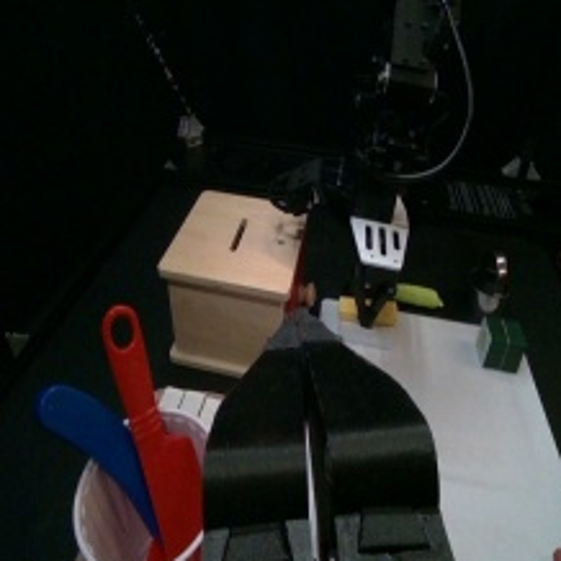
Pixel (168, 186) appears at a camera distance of 85.9 cm.
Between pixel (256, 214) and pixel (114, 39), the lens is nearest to pixel (256, 214).
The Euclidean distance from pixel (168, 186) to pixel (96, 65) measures 22.8 cm.
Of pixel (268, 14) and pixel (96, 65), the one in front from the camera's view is pixel (96, 65).
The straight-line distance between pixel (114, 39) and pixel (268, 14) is 38.7 cm.
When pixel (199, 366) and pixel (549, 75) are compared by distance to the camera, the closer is pixel (199, 366).
